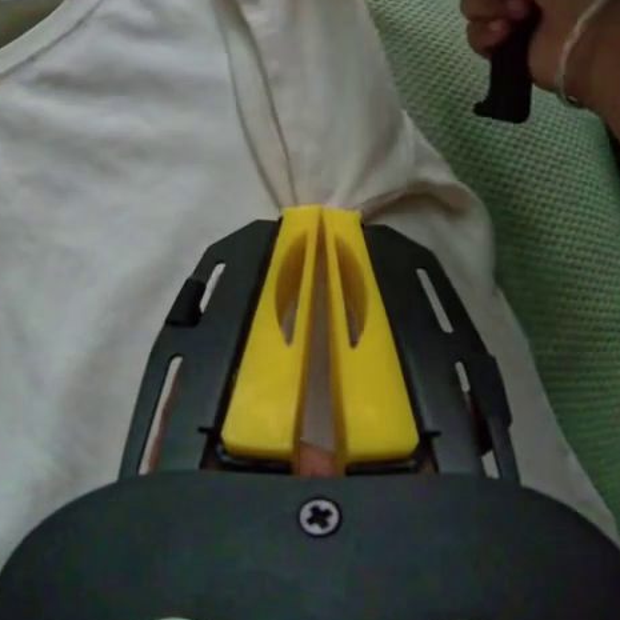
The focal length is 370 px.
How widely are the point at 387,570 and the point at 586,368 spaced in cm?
26.1

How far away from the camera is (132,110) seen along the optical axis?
0.605ft

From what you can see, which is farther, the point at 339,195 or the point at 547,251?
the point at 547,251

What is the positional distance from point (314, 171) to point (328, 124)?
33 millimetres

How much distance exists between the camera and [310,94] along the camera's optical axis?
0.20 meters

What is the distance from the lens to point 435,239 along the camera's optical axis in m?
0.21

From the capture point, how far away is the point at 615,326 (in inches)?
9.47

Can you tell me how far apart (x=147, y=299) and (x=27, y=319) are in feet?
0.22

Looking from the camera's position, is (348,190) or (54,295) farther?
(348,190)

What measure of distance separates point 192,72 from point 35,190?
11.7 centimetres

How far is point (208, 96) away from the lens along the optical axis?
0.20 m

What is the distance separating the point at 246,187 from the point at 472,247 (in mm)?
143

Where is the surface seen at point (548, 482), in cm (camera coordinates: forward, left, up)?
(20.8, -15.3, -12.1)

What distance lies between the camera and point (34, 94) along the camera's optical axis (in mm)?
167

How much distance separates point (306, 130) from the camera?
0.20 m

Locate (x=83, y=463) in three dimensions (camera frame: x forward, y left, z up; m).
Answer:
(0.162, 0.110, -0.080)

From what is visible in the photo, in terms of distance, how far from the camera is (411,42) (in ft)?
0.79

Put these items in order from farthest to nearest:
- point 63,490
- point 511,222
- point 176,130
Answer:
point 511,222
point 176,130
point 63,490

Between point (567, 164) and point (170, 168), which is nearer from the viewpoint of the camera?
point (170, 168)

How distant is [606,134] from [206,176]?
1.207 feet

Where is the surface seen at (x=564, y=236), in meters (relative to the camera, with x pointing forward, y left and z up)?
(0.239, -0.191, 0.048)

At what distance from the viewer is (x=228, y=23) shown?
20.1 centimetres

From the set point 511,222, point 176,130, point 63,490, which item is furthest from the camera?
point 511,222
